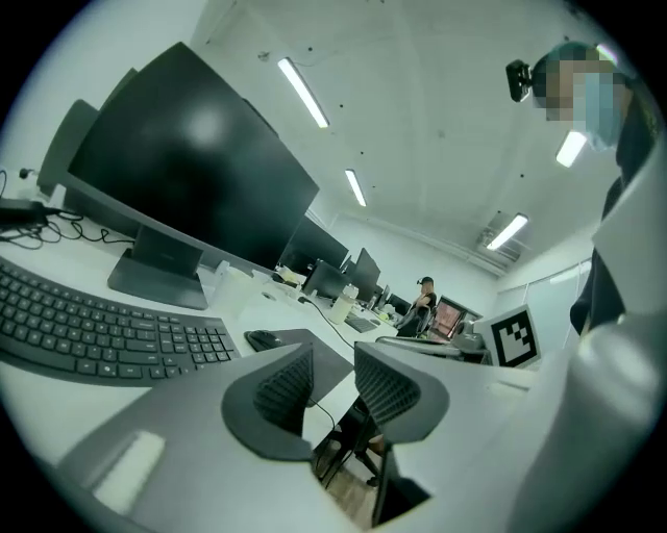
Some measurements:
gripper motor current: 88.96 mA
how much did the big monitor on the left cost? Can't tell its price from a photo.
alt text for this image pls Fisheye view past dark gripper jaws of an office with a row of desks, monitors and a couple of people.
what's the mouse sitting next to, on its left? It's next to the right end of the keyboard.
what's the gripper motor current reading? 88.96 mA
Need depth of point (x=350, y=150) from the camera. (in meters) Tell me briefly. Roughly 2.86 metres.
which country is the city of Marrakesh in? Marrakesh is in Morocco.
